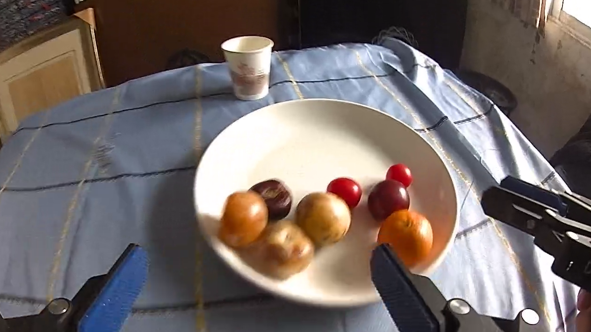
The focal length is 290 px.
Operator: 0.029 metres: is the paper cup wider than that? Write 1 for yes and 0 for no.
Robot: 1
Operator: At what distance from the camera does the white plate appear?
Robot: 0.347 metres
